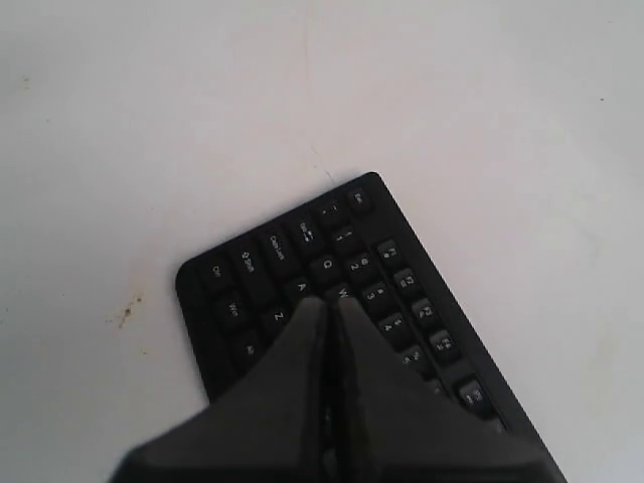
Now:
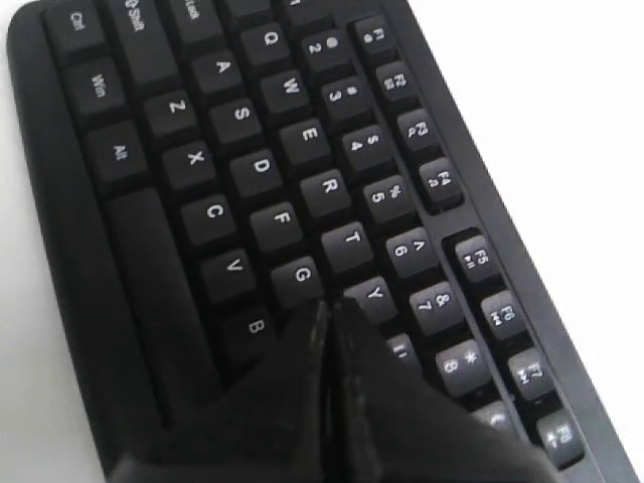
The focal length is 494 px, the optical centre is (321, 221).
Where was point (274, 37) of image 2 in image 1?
[329, 263]
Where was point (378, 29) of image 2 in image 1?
[392, 248]
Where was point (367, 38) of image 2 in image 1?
[386, 255]
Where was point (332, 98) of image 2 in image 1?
[369, 298]
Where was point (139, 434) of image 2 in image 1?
out of view
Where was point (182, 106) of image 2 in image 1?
[281, 315]
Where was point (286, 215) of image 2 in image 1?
hidden
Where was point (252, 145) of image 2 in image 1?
hidden
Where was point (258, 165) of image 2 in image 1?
hidden
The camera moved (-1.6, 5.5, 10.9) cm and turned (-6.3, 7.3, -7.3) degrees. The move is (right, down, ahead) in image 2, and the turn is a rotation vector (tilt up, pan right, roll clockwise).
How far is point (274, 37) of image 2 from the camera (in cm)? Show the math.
Match in image 1: (329, 263)
Lens distortion: small
Corrected for the turn = (329, 263) rotated by (6.3, -7.3, 7.3) degrees = (264, 205)
Disparity in y = 205 − 37 = 168 px
Pixels from centre = 205 − 221 = -16 px
Depth = (focal length × move down − pixels from centre × move ahead) / disparity = (494 × 5.5 − (-16) × 10.9) / 168 = (2717 − (-174.4)) / 168 = 2891.4 / 168 = 17.2 cm
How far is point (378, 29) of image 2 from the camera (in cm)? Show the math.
Match in image 1: (392, 248)
Lens distortion: small
Corrected for the turn = (392, 248) rotated by (6.3, -7.3, 7.3) degrees = (328, 198)
Disparity in y = 198 − 29 = 169 px
Pixels from centre = 198 − 221 = -23 px
Depth = (focal length × move down − pixels from centre × move ahead) / disparity = (494 × 5.5 − (-23) × 10.9) / 169 = (2717 − (-250.7)) / 169 = 2967.7 / 169 = 17.6 cm
